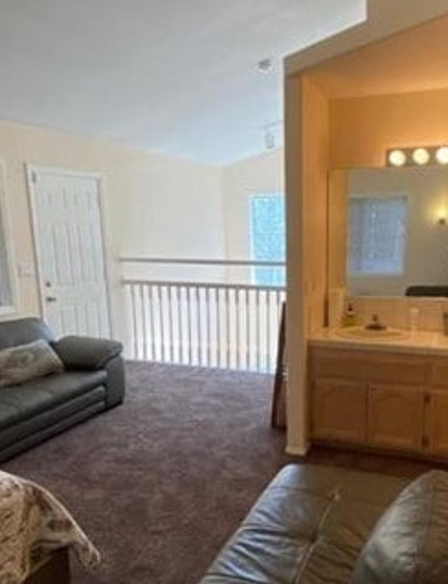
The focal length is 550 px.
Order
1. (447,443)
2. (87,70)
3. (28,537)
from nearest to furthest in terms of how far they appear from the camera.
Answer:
(28,537) < (447,443) < (87,70)

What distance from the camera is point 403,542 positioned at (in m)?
1.24

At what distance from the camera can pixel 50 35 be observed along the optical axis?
3806 millimetres

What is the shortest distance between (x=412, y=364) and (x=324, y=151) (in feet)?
5.06

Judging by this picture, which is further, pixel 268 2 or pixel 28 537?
pixel 268 2

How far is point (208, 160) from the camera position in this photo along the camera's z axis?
8142 millimetres

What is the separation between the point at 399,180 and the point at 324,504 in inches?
90.7

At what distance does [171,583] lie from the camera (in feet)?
7.68

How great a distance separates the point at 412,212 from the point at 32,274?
136 inches

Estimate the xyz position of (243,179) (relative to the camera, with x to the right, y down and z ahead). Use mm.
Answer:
(348, -1750, 8799)

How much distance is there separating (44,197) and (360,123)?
3099 millimetres

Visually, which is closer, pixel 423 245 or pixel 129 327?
pixel 423 245

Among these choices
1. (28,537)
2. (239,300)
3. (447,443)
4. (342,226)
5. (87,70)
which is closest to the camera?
(28,537)

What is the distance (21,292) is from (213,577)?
13.1 ft

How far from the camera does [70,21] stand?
3656 millimetres

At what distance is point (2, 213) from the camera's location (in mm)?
4948

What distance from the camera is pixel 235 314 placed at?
5714 millimetres

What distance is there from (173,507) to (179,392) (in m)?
2.04

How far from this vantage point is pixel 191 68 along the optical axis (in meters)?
4.79

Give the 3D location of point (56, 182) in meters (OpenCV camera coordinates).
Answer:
(-1.58, -1.02, 5.51)

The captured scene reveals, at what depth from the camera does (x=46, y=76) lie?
4374 mm

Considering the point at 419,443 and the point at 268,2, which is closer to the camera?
the point at 419,443

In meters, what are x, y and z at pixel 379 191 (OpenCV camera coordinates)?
(1.05, -0.66, 3.62)
